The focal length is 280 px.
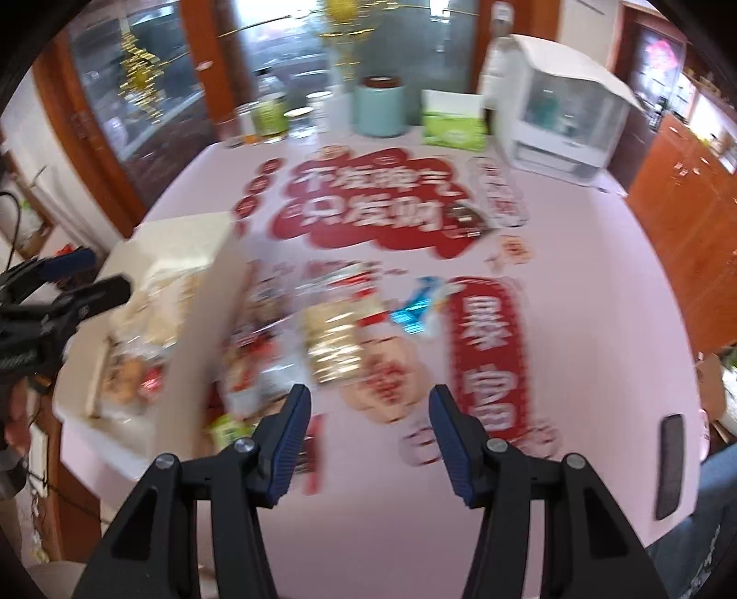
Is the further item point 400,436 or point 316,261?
point 316,261

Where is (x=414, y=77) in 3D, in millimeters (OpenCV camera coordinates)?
(105, -561, 477)

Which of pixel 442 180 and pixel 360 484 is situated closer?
pixel 360 484

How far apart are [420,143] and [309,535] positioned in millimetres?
675

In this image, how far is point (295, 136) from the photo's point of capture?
556mm

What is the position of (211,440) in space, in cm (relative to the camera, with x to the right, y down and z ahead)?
(-17.2, 13.5, 25.1)

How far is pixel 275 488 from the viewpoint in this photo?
0.06 metres

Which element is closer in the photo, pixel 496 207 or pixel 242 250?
pixel 242 250

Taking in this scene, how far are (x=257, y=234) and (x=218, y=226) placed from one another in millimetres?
86

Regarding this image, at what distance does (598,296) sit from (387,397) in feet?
1.13

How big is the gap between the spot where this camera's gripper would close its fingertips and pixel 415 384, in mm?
159

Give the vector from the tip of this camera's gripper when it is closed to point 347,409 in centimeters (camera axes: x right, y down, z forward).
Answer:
(-2.3, 5.5, 13.9)

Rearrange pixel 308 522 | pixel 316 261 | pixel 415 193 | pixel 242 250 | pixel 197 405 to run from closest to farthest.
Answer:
pixel 308 522 → pixel 197 405 → pixel 242 250 → pixel 316 261 → pixel 415 193

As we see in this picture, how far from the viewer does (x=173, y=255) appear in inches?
14.45

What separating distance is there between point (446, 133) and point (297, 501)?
64.8cm

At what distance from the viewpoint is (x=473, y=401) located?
0.27m

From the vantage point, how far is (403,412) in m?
0.26

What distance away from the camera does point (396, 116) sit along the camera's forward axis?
0.49 m

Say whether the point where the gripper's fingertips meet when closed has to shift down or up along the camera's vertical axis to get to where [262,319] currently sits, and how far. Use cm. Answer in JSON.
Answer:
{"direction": "up", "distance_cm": 3.4}

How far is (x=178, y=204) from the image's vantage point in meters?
0.47

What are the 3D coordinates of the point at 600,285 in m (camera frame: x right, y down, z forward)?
(0.357, -0.048, 0.326)

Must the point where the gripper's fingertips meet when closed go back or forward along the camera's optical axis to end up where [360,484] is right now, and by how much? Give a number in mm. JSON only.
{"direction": "forward", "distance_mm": 102}

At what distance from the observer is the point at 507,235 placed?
37.4cm

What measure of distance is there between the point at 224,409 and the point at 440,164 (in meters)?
0.53

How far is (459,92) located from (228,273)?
2.148 ft

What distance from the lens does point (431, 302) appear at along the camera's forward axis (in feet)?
1.06

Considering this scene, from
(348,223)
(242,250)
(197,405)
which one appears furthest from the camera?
(348,223)
